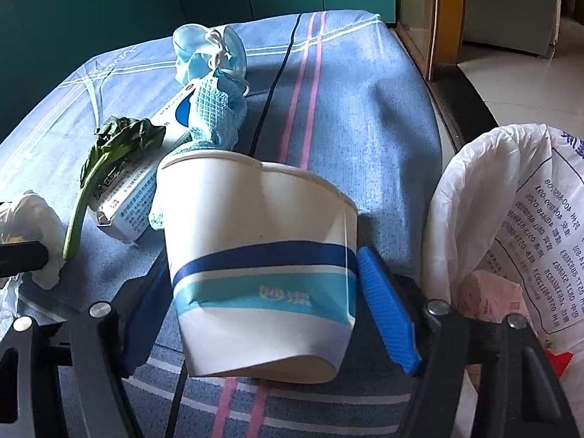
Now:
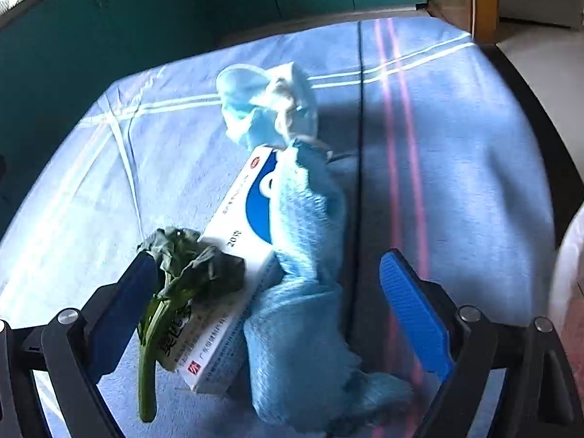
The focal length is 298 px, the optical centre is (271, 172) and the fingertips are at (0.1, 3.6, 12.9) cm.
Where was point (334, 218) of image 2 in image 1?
[235, 111]
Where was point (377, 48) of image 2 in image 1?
[308, 29]
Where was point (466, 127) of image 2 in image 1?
[361, 75]
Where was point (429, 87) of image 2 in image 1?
[339, 52]
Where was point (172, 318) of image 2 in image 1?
[107, 171]
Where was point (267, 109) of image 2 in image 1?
[204, 54]
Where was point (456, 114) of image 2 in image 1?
[355, 67]
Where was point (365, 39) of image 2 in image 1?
[301, 25]
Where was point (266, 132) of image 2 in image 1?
[202, 70]
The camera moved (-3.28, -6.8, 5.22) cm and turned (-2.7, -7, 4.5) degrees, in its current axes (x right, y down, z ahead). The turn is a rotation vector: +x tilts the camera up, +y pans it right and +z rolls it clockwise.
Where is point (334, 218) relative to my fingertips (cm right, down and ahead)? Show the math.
Same point in image 1: (235, 111)
Lens distortion: small
Corrected for the turn = (235, 111) rotated by (2.7, 7, -4.5) degrees = (266, 98)
Parallax in y = 98 - 218 = -120 px
Pixels from centre = 98 - 172 = -74 px
Depth = (focal length * move down - pixels from centre * move ahead) / parallax = (298 * (-6.8) - (-74) * 5.22) / (-120) = (-2026.4 - (-386.28)) / (-120) = -1640.12 / (-120) = 13.7 cm
Right of the camera = (x - centre x) * depth / focal length = (334 - 271) * 13.7 / 298 = 2.9 cm
Down from the camera = (y - centre y) * depth / focal length = (218 - 172) * 13.7 / 298 = 2.1 cm
From the fingertips = (right, down, depth) - fingertips = (2.9, 2.1, 13.7) - (0.1, 3.6, 12.9) = (2.8, -1.5, 0.8) cm
Is that point where the fingertips would close? maybe
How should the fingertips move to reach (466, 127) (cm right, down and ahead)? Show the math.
Same point in image 1: (361, 75)
Lens distortion: significant, but it mostly cancels in the depth
Corrected for the turn = (361, 75) rotated by (2.7, 7, -4.5) degrees = (395, 46)
Parallax in y = 46 - 127 = -81 px
Pixels from centre = 46 - 172 = -126 px
Depth = (focal length * move down - pixels from centre * move ahead) / parallax = (298 * (-6.8) - (-126) * 5.22) / (-81) = (-2026.4 - (-657.72)) / (-81) = -1368.68 / (-81) = 16.9 cm
Right of the camera: about 13.2 cm
Down from the camera: about -3.1 cm
From the fingertips = (right, down, depth) - fingertips = (13.2, -3.1, 16.9) - (0.1, 3.6, 12.9) = (13.1, -6.7, 4.0) cm
Is that point where the fingertips would close? no
